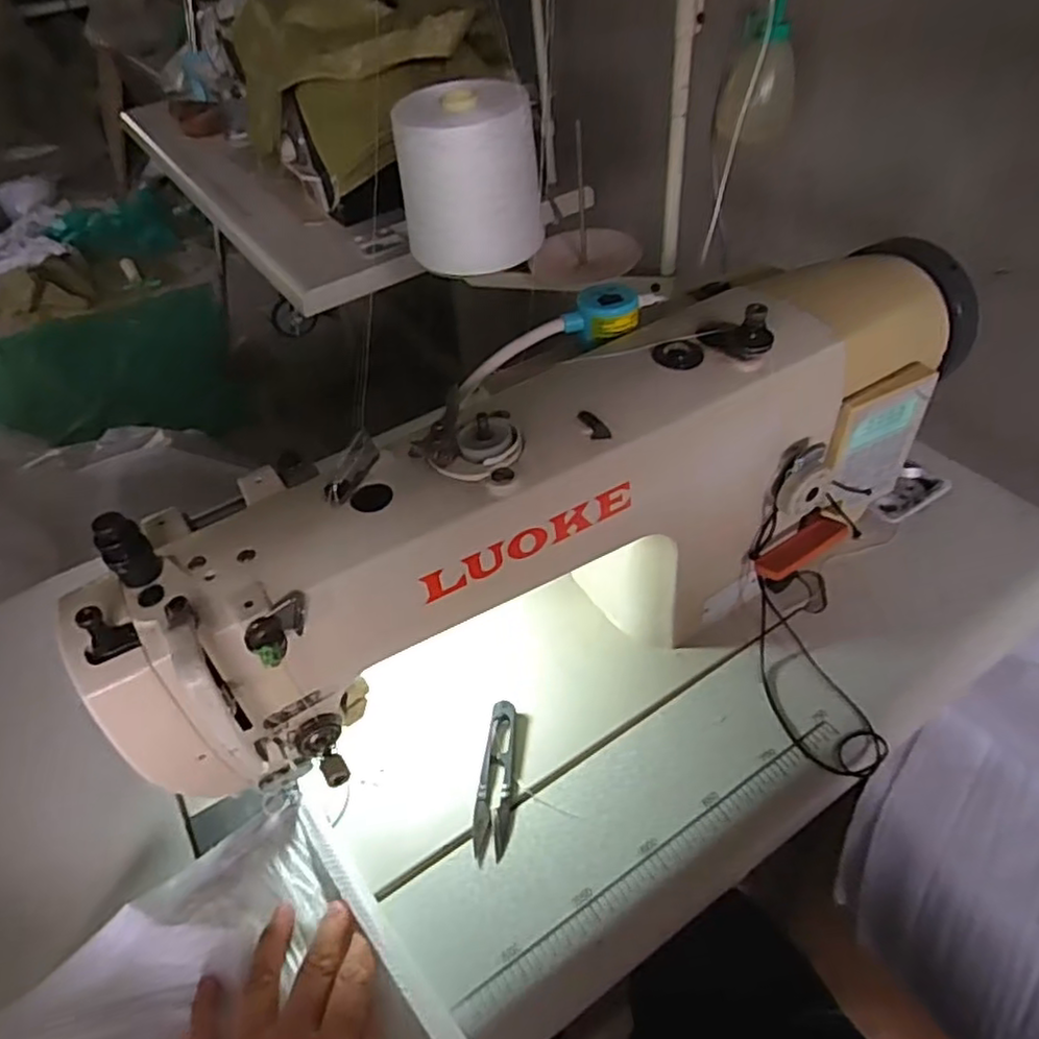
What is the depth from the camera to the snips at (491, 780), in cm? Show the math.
Edge pixels: (499, 702), (481, 867)
True span parallel to the image plane ~ 11.0 cm
Span in pixels = sqrt((499 - 481)**2 + (867 - 702)**2) = 166 px
Focal length ~ 700 px
Distance from the camera = focal length * true span / span in pixels = 700 * 11.0 / 166 = 46.4 cm
